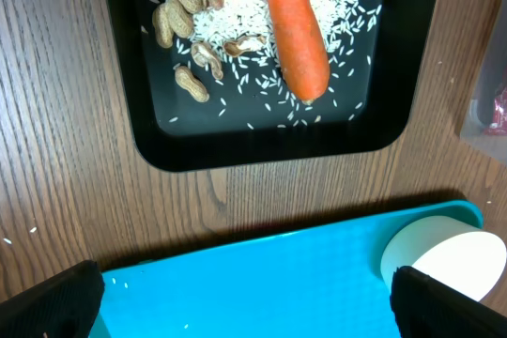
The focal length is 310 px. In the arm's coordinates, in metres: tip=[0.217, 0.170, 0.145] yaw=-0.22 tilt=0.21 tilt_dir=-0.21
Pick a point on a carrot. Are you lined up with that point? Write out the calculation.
Carrot: pixel (299, 41)
Going straight down, the gripper lands at: (204, 127)
Offset right in the picture ≈ 0.059 m
Offset up in the picture ≈ 0.061 m
Picture right, in the arm's axes = (cos(yaw), sin(yaw)) = (cos(-0.22), sin(-0.22)) = (0.976, -0.218)
Picture up, in the arm's axes = (-sin(yaw), cos(yaw)) = (0.218, 0.976)
Move = offset right × picture right + offset up × picture up = 0.059 × (0.976, -0.218) + 0.061 × (0.218, 0.976) = (0.071, 0.047) m
Goal = tip + move = (0.217, 0.170) + (0.071, 0.047) = (0.288, 0.217) m
Distance to move = √(0.071² + 0.047²) = 0.085 m
Lined up (within 0.02 m)? 0.085 ≥ 0.02, so no
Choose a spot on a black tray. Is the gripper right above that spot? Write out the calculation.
Black tray: pixel (212, 141)
Going straight down, the gripper lands at: (204, 127)
Offset right in the picture ≈ 0.005 m
Offset up in the picture ≈ -0.009 m
Picture right, in the arm's axes = (cos(yaw), sin(yaw)) = (cos(-0.22), sin(-0.22)) = (0.976, -0.218)
Picture up, in the arm's axes = (-sin(yaw), cos(yaw)) = (0.218, 0.976)
Move = offset right × picture right + offset up × picture up = 0.005 × (0.976, -0.218) + (-0.009) × (0.218, 0.976) = (0.003, -0.010) m
Goal = tip + move = (0.217, 0.170) + (0.003, -0.010) = (0.220, 0.160) m
Distance to move = √(0.003² + (-0.010)²) = 0.010 m
Lined up (within 0.02 m)? 0.010 < 0.02, so yes
